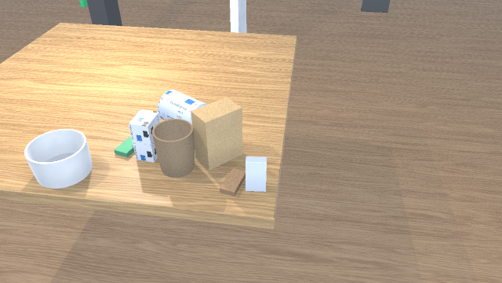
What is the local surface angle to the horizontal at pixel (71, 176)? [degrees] 86
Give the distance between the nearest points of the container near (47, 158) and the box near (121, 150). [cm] 4.8
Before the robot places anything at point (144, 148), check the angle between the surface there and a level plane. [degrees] 90
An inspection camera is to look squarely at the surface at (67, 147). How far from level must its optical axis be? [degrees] 4
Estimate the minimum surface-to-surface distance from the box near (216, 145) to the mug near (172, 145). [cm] 0.5
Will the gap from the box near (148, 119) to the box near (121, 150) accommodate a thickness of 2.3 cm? No.
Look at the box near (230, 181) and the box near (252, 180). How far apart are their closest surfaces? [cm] 0.9
